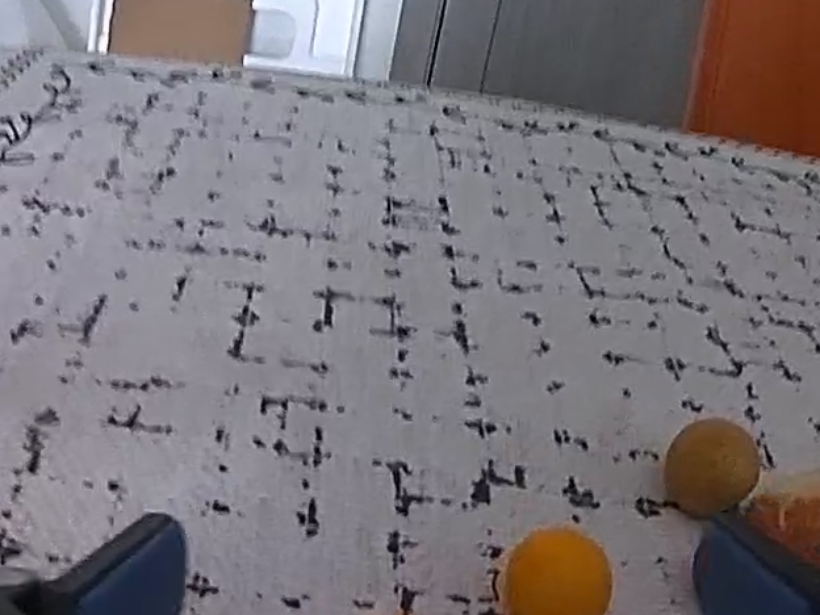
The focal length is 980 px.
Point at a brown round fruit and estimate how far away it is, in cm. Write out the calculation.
Location: (710, 465)
Edges: (674, 503), (747, 431)
Size in pixels = sqrt((747 - 674)**2 + (503 - 431)**2) = 103 px
True size ~ 2.7 cm
Depth = focal length * true size / size in pixels = 980 * 2.7 / 103 = 25.7 cm
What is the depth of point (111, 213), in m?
0.329
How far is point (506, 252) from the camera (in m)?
0.354
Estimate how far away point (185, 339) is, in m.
0.269
